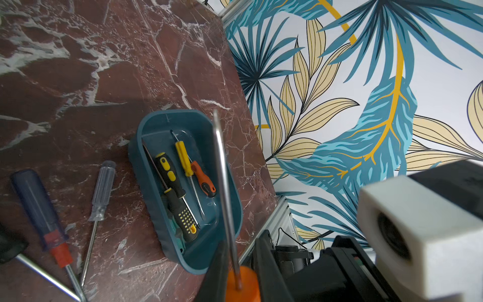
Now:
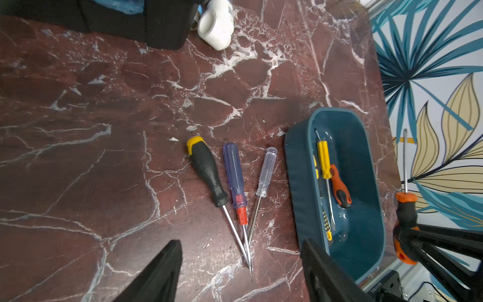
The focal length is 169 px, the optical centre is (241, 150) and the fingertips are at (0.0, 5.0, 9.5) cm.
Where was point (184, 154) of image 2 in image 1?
out of view
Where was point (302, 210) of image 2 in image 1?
[156, 218]
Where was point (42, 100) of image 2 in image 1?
out of view
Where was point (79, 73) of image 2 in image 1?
out of view
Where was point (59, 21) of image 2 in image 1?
out of view
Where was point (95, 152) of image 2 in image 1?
out of view
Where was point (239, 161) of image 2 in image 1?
[47, 191]
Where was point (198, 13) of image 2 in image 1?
out of view
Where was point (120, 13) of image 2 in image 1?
out of view
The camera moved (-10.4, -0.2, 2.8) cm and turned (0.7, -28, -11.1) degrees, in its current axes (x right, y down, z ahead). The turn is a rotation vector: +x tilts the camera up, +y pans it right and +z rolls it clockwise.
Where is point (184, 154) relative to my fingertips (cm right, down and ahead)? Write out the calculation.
Same point in image 1: out of view, so can't triangulate
Depth by eye ≈ 21.3 cm
Right of the camera = (x − centre x) × depth / focal length = (184 − 241) × 21.3 / 169 = -7.2 cm
Down from the camera = (y − centre y) × depth / focal length = (154 − 150) × 21.3 / 169 = 0.5 cm
Offset = (right, down, depth) − fingertips = (-7.2, 0.5, 21.3) − (0.0, 5.0, 9.5) = (-7.2, -4.5, 11.8) cm
Would closing now pinch that exact spot? no
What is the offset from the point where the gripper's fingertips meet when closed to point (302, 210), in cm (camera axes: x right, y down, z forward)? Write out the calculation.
Same point in image 1: (156, 218)
Lens distortion: small
With the camera's turn undone = (156, 218) rotated by (-0.7, 28, 11.1) degrees = (234, 204)
Shift in x = 234 − 302 = -68 px
Pixels from centre = 234 − 241 = -7 px
Depth = (focal length × move right − pixels from centre × move ahead) / shift = (169 × (-10.4) − (-7) × 2.8) / (-68) = (-1757.6 − (-19.6)) / (-68) = -1738 / (-68) = 25.6 cm
Right of the camera ≈ 9.2 cm
Down from the camera ≈ 8.5 cm
Offset = (right, down, depth) − fingertips = (9.2, 8.5, 25.6) − (0.0, 5.0, 9.5) = (9.2, 3.5, 16.1) cm
Would closing now pinch that exact spot? no
